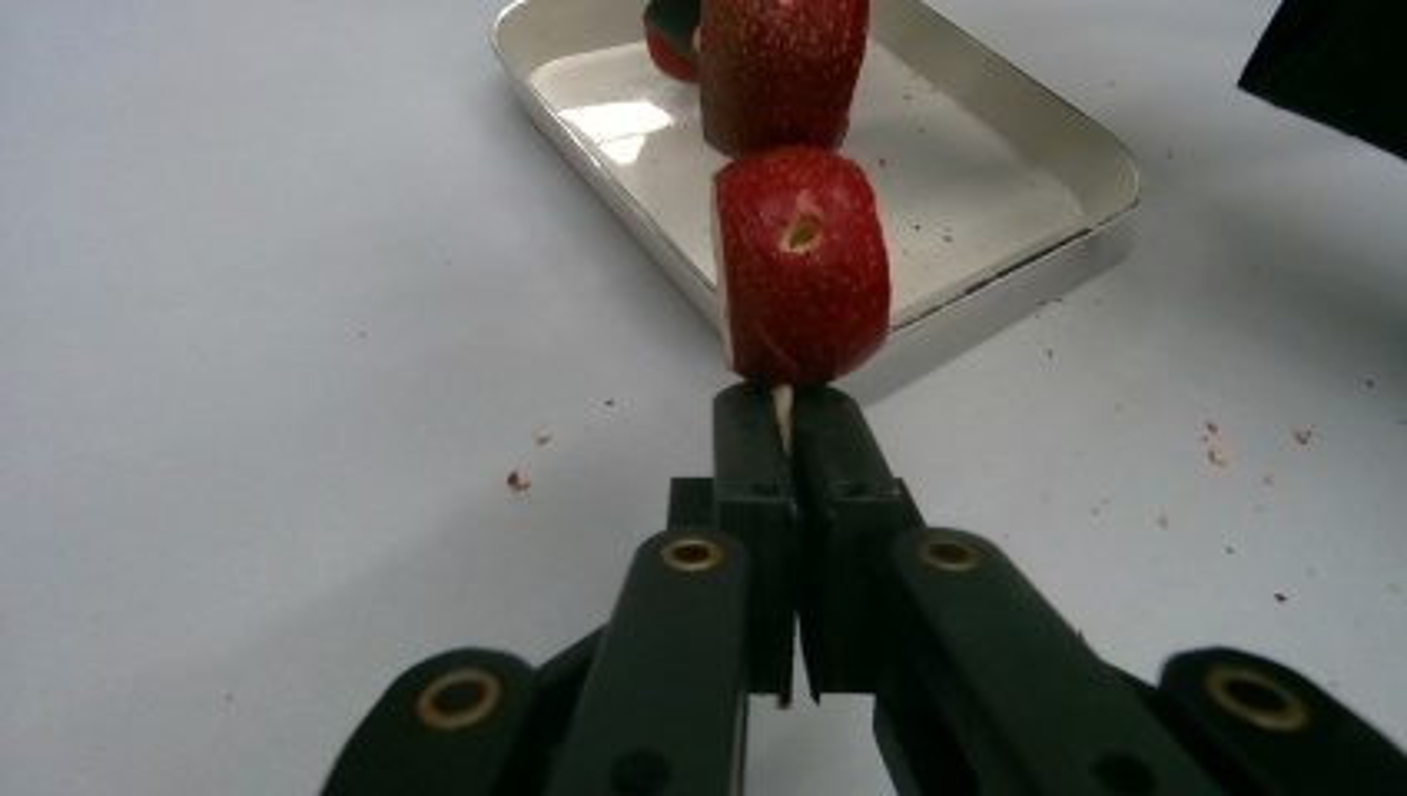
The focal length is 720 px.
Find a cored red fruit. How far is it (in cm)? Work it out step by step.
Location: (798, 237)
Edges: (790, 147), (814, 384)
Apparent span = √((814 − 790)² + (384 − 147)²) = 238 px
Actual span ≈ 3.0 cm
Depth = focal length × actual span / apparent span = 720 × 3.0 / 238 = 9.1 cm
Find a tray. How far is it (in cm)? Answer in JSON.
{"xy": [1003, 177], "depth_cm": 22.1}
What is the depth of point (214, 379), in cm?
14.0
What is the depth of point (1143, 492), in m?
0.16
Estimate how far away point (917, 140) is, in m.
0.23
